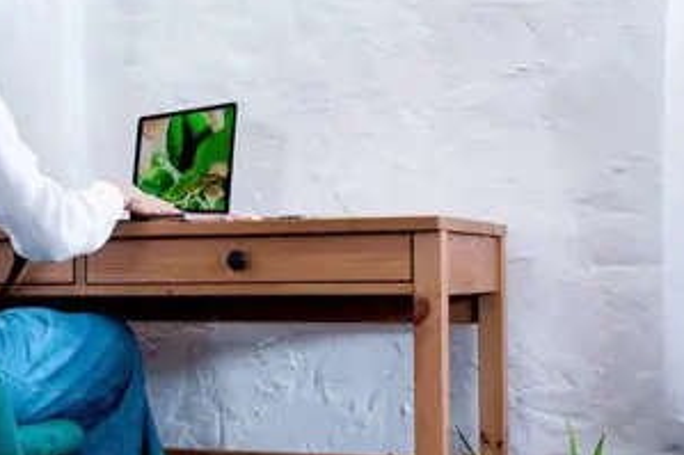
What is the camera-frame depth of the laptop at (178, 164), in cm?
251.8
